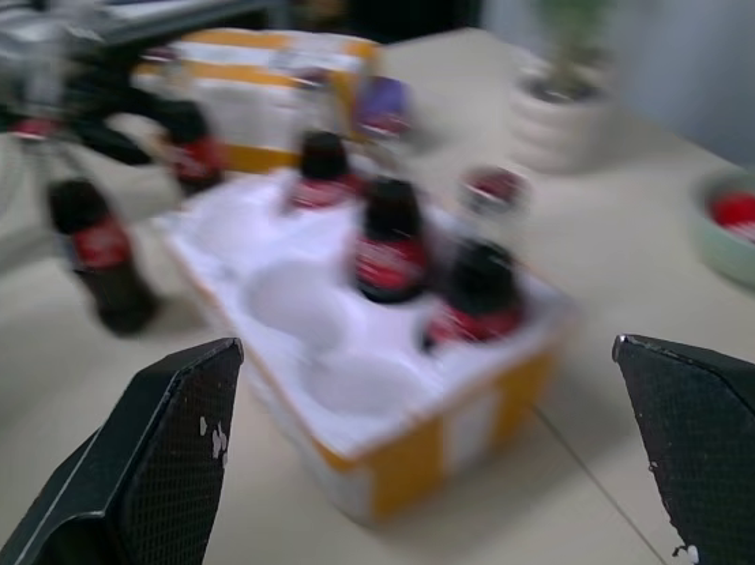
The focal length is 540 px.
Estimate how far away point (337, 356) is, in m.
0.34
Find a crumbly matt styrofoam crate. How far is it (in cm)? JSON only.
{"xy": [384, 418], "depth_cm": 26.2}
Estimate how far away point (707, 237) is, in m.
0.45
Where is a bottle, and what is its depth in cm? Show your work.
Location: (93, 237)
Edges: (72, 267), (129, 241)
Span in the image = sqrt((129 - 72)^2 + (267 - 241)^2) = 63 px
True span: about 4.5 cm
Depth = focal length * true span / span in the image = 540 * 4.5 / 63 = 38.6 cm
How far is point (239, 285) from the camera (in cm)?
33.7
